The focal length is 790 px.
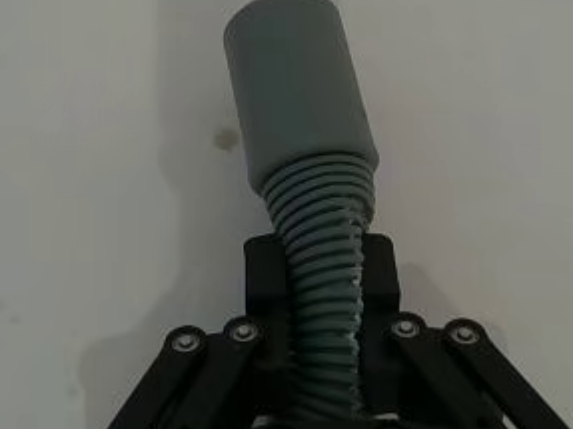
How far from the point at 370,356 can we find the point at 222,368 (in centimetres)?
2.8

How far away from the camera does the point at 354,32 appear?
0.20m

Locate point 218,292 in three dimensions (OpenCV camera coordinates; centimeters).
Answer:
(-1.5, 1.7, 17.4)

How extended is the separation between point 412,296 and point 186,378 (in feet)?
0.18

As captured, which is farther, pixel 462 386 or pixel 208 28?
pixel 208 28

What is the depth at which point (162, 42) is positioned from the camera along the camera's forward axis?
0.635ft

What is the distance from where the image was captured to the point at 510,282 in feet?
0.58

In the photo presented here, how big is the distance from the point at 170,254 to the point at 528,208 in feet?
0.27

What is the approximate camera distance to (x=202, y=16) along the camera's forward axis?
0.20m

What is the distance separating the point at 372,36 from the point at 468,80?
0.087 ft

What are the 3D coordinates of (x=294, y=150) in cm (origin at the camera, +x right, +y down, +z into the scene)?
(0.2, -1.4, 16.5)

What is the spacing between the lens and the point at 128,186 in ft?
0.59

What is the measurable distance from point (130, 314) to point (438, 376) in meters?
0.07

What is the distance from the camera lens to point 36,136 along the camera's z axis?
18.4 cm

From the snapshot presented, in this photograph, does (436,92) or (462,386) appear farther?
(436,92)

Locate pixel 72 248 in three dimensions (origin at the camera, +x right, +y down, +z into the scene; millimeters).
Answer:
(-48, 7, 176)

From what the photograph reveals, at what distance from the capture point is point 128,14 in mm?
196

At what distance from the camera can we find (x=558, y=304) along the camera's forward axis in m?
0.17

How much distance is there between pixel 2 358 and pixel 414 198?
0.317 feet

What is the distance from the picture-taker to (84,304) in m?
0.17
